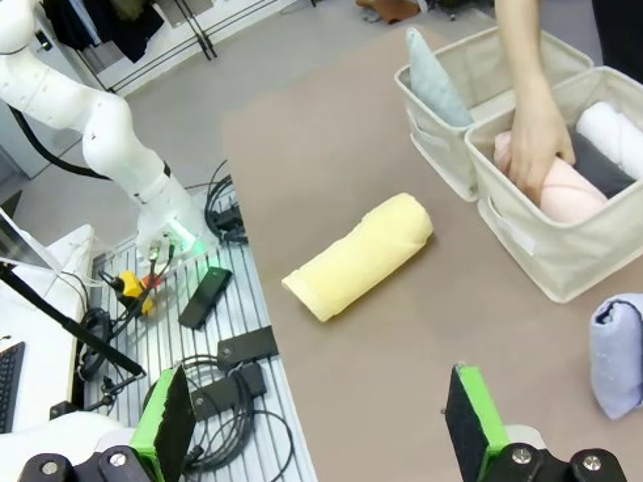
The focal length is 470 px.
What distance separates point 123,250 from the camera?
47.84 inches

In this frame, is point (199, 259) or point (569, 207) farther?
point (199, 259)

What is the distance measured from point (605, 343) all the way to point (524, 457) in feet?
1.089

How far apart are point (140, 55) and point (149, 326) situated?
3697 millimetres

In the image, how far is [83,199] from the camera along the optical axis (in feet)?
10.688

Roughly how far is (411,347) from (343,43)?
2977 millimetres

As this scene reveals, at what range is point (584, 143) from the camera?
609 millimetres

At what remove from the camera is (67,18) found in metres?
3.360

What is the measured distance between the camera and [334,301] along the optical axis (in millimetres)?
638

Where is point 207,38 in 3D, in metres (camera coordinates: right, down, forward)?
(-1.045, -1.877, 4.056)

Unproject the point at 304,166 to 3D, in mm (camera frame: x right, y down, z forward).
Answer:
(-33, -146, 931)

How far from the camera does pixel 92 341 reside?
73.3 centimetres

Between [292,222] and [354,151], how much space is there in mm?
190

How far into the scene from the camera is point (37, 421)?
84.5 centimetres

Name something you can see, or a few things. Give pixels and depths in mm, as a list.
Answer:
- dark grey roll (596, 165): 574 mm
- pink roll (565, 195): 529 mm

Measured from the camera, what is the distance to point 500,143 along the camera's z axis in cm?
62.9

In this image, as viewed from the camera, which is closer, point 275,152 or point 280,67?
point 275,152

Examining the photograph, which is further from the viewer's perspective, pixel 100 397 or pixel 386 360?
pixel 100 397
